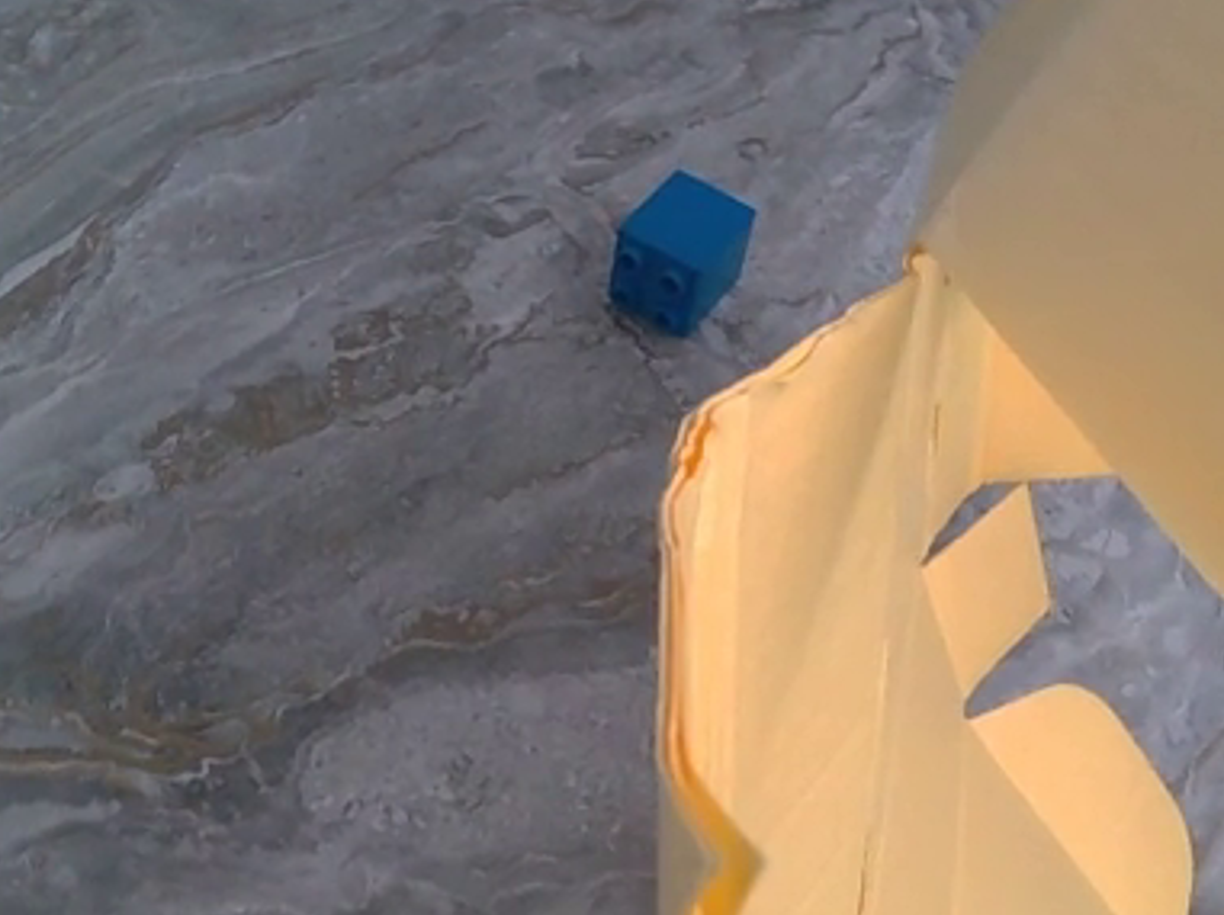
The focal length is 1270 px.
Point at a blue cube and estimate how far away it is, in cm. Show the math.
Position in the image: (679, 252)
Opposite edges: (640, 323), (714, 184)
Size in the image = sqrt((714 - 640)^2 + (323 - 184)^2) = 157 px
Real size ≈ 5.2 cm
Depth = focal length * real size / size in the image = 1270 * 5.2 / 157 = 42.1 cm
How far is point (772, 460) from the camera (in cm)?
9.2
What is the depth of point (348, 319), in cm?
41.3
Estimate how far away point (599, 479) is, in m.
0.39
